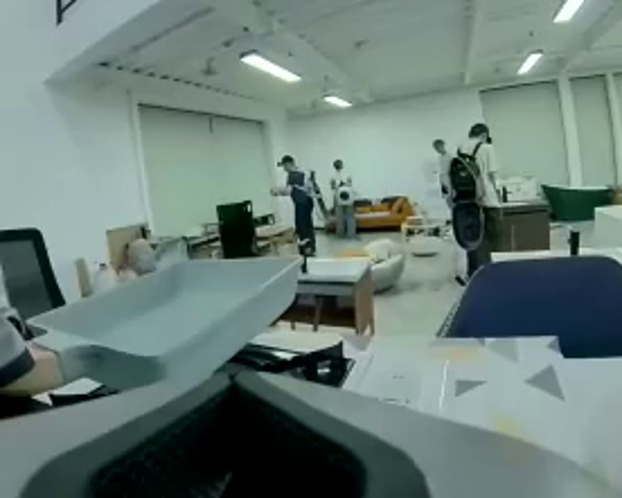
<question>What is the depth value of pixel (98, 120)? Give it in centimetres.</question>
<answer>301.3 centimetres</answer>
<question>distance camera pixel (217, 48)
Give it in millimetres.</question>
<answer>3234 millimetres</answer>
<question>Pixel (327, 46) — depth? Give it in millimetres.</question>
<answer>3606 millimetres</answer>
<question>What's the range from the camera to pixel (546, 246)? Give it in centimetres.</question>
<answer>324.6 centimetres</answer>
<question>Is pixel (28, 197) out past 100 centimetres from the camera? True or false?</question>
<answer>true</answer>
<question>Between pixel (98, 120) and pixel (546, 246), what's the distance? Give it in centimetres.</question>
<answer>485.1 centimetres</answer>
